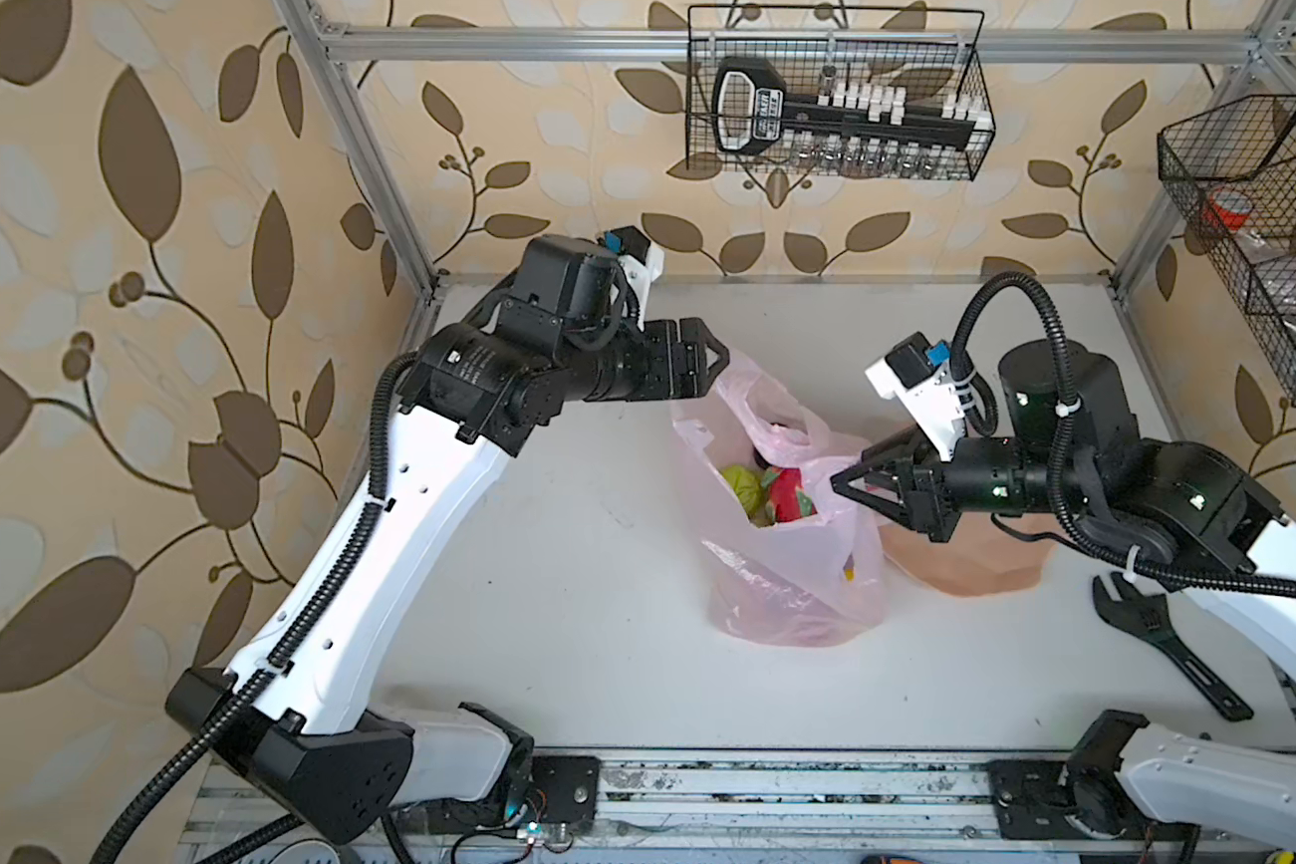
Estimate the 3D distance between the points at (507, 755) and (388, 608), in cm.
32.4
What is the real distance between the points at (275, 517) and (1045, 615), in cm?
92.9
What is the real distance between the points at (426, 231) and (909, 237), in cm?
79.0
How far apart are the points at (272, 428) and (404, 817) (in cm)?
46.4
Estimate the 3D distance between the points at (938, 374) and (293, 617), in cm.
44.1
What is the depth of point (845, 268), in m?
1.25
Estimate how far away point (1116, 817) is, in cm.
65.6
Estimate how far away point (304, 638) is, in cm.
39.6
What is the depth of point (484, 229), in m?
1.19
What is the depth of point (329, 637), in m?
0.40
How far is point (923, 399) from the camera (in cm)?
55.0
